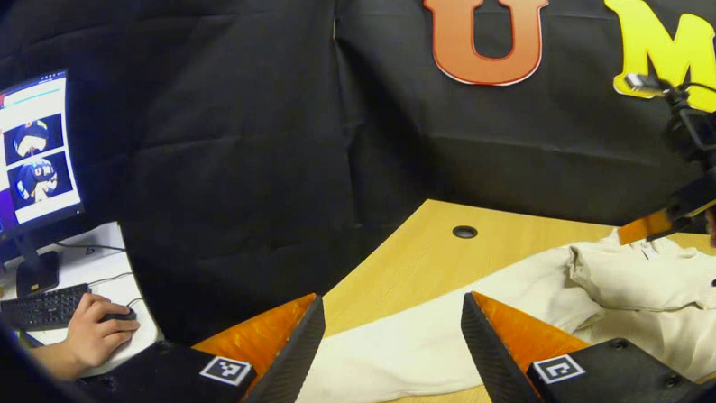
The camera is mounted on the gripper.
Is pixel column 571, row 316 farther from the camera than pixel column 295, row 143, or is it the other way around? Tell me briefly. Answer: Probably pixel column 295, row 143.
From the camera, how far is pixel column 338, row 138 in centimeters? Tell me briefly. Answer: Approximately 83.6 centimetres.
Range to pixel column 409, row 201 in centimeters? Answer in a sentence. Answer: The depth is 84.1 centimetres.
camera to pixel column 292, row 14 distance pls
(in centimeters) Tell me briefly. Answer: About 61.6 centimetres.
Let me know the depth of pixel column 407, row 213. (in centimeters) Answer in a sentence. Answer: Pixel column 407, row 213 sits about 86.4 centimetres away.
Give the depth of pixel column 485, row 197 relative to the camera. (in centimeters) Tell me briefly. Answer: Somewhere near 69.0 centimetres.
